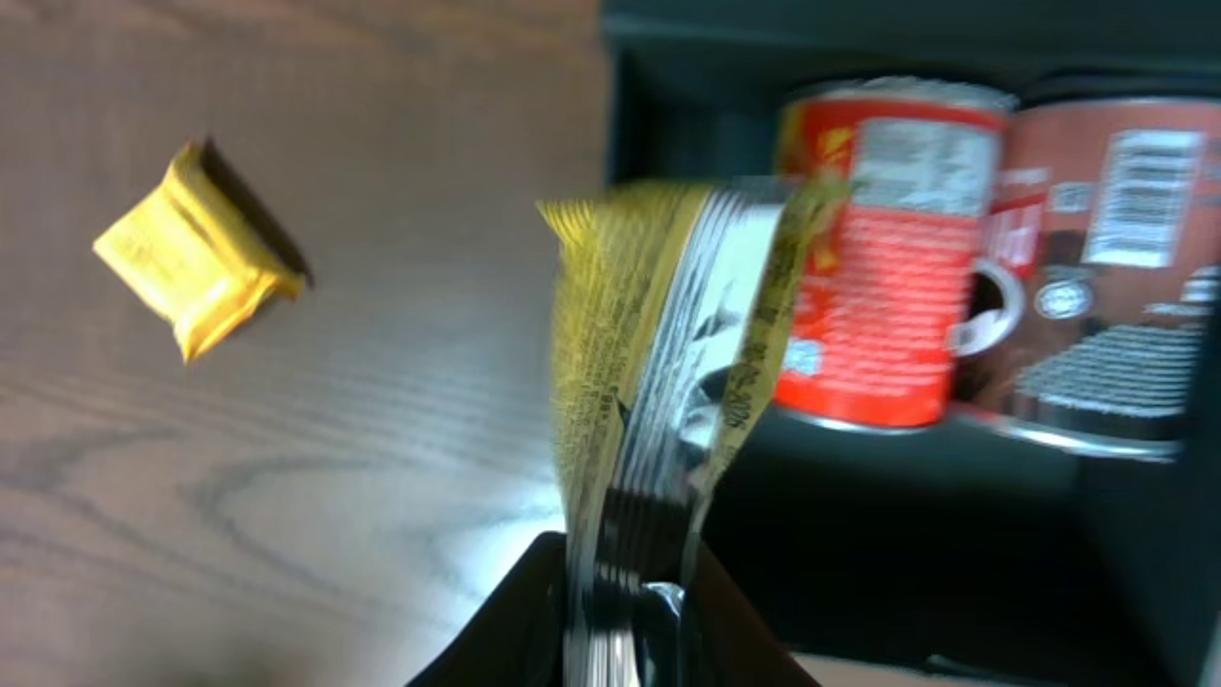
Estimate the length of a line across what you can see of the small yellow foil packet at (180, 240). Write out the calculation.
True size ≈ 6.2 cm
Edge pixels: (147, 197), (242, 322)
Size in pixels = √((242 − 147)² + (322 − 197)²) = 157 px
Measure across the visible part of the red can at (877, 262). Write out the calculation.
True size ≈ 10.1 cm
Edge pixels: (856, 427), (901, 77)
Size in pixels = √((901 − 856)² + (427 − 77)²) = 353 px
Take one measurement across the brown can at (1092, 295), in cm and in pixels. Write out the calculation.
True size ≈ 9.8 cm
Edge pixels: (1056, 445), (1140, 100)
Size in pixels = √((1140 − 1056)² + (445 − 100)²) = 355 px
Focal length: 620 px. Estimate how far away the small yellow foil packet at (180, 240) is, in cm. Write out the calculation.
Depth = focal length × true size / size in pixels = 620 × 6.2 / 157 = 24.5 cm
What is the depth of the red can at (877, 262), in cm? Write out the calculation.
Depth = focal length × true size / size in pixels = 620 × 10.1 / 353 = 17.7 cm
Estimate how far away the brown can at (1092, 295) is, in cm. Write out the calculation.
Depth = focal length × true size / size in pixels = 620 × 9.8 / 355 = 17.1 cm
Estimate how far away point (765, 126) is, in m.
0.238
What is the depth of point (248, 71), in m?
0.262
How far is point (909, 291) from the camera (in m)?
0.179
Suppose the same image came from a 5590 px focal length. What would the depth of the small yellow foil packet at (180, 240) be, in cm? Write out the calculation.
Depth = focal length × true size / size in pixels = 5590 × 6.2 / 157 = 220.8 cm
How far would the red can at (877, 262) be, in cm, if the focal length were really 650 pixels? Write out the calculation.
Depth = focal length × true size / size in pixels = 650 × 10.1 / 353 = 18.6 cm
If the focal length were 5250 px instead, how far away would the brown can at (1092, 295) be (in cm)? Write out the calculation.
Depth = focal length × true size / size in pixels = 5250 × 9.8 / 355 = 144.9 cm
